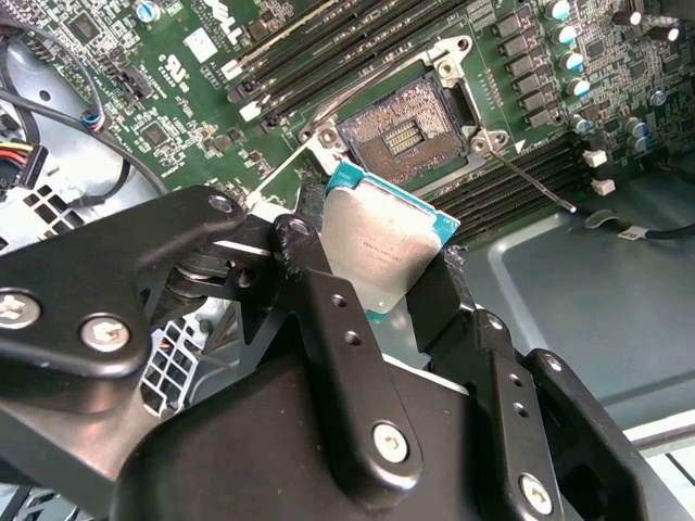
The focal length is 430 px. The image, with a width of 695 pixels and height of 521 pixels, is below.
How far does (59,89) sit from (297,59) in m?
0.140

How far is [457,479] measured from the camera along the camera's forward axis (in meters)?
0.071

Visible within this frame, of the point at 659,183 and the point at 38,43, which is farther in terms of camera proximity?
the point at 659,183

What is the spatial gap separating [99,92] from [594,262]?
28.4cm

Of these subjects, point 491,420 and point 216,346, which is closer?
point 491,420

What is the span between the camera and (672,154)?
0.246 meters

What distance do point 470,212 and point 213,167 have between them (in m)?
0.159

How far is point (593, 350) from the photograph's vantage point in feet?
0.648

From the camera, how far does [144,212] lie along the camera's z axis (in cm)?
9.0

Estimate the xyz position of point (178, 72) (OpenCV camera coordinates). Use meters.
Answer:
(-0.088, -0.098, 0.224)

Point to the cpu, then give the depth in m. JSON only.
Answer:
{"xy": [386, 248], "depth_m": 0.145}

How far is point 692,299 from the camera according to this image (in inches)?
7.48

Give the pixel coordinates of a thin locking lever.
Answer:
[532,179]

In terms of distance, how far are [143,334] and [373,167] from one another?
201 mm

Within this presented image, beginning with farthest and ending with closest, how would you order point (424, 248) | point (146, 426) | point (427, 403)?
point (424, 248) > point (427, 403) > point (146, 426)

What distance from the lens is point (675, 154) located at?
0.808 feet

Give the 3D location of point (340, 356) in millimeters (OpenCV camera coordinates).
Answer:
(-1, 17, 74)

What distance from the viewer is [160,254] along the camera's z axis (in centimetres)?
8.2

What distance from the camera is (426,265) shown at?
0.485ft
